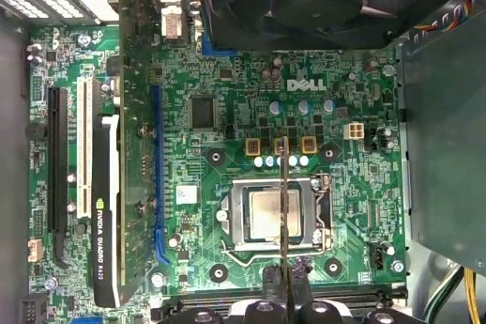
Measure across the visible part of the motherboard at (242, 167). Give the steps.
Real span: about 24.3 cm
Opposite edges: (29, 176), (399, 162)
Span in pixels = sqrt((399 - 29)^2 + (176 - 162)^2) = 370 px
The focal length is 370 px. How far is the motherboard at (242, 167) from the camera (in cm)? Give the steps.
Distance = focal length * real span / span in pixels = 370 * 24.3 / 370 = 24.3 cm
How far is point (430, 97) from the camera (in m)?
0.23
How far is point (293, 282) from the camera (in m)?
0.13
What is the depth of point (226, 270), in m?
0.24
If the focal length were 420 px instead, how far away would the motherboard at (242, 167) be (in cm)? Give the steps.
Distance = focal length * real span / span in pixels = 420 * 24.3 / 370 = 27.6 cm
